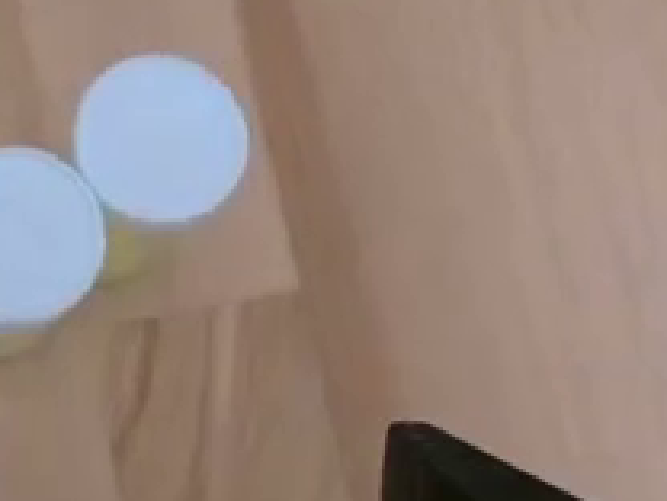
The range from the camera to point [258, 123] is 231 millimetres.
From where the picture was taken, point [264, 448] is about 215 millimetres away.
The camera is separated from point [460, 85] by 250 millimetres.
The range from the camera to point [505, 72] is 254 millimetres.
